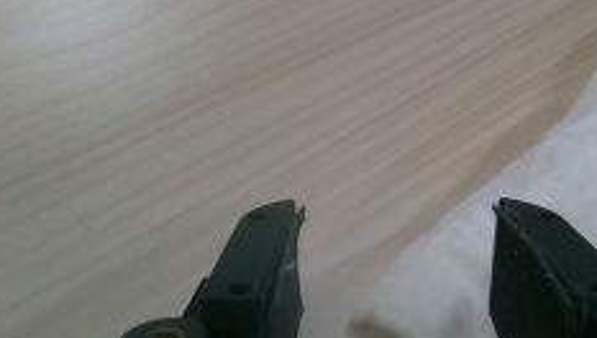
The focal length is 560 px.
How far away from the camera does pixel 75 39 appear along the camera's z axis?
17.5cm

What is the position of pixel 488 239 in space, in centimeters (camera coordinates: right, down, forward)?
(4.4, 1.6, 12.6)

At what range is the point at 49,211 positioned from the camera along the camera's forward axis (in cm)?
14.0

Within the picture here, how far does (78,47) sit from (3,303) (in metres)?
0.082

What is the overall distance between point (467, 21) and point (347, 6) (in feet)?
0.150

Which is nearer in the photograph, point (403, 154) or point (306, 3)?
point (403, 154)

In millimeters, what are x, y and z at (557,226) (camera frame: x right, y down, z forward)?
(41, 9, 85)

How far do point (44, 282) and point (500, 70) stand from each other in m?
0.156

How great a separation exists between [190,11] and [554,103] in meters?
0.126

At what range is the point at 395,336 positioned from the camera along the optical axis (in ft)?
0.413

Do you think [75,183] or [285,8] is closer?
[75,183]

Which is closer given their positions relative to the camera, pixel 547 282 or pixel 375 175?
pixel 547 282

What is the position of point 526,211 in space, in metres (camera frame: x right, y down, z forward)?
(0.039, 0.007, 0.092)

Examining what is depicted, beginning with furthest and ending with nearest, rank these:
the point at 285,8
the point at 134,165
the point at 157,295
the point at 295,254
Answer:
the point at 285,8, the point at 134,165, the point at 157,295, the point at 295,254

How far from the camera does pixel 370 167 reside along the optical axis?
6.29 inches

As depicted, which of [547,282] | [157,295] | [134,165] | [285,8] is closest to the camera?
[547,282]

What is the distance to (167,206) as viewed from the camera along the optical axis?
0.475 feet

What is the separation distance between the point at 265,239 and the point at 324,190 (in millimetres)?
66

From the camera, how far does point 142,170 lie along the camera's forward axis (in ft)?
0.493

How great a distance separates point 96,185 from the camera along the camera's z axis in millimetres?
146

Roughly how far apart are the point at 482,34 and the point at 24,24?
0.498ft

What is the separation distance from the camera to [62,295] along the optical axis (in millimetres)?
128

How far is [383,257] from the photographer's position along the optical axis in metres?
0.143
